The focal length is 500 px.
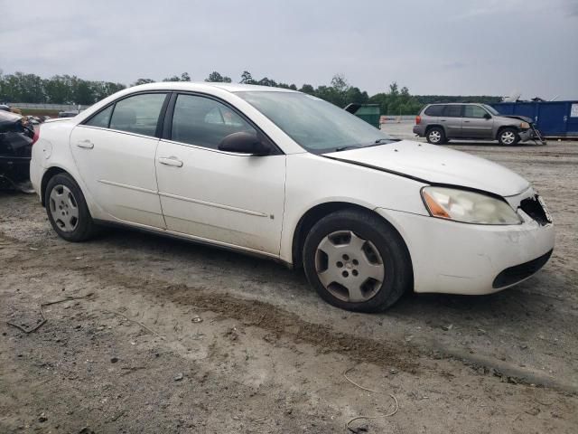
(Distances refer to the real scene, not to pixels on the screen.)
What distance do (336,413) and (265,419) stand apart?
1.10ft

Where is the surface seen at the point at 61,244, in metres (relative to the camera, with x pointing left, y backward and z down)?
(2.24, -4.90, 0.27)

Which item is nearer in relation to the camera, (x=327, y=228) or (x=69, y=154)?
(x=327, y=228)

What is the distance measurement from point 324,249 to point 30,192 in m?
5.88

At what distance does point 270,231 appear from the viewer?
3.60 meters

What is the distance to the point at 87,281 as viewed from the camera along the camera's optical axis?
3.94 meters

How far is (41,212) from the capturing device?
250 inches

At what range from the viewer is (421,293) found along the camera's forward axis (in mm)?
3475

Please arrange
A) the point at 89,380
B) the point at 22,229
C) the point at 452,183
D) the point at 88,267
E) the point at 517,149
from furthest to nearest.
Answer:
the point at 517,149 → the point at 22,229 → the point at 88,267 → the point at 452,183 → the point at 89,380

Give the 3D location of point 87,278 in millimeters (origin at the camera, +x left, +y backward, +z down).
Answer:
(1620, -3994, 496)

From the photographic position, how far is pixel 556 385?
2.57 m

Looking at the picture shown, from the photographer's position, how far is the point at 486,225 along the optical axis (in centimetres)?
299

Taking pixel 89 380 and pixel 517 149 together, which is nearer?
pixel 89 380

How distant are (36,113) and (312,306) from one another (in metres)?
68.2

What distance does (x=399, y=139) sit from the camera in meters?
4.48

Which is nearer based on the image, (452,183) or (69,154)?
(452,183)

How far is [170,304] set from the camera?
352 centimetres

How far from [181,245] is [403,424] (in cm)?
311

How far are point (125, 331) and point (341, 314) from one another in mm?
1404

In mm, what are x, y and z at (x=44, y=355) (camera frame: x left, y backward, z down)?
(1389, -2830, 788)

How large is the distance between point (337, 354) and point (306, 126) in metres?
1.82

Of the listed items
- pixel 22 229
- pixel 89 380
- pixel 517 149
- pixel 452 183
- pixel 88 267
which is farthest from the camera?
pixel 517 149

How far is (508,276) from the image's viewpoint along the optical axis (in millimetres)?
3113
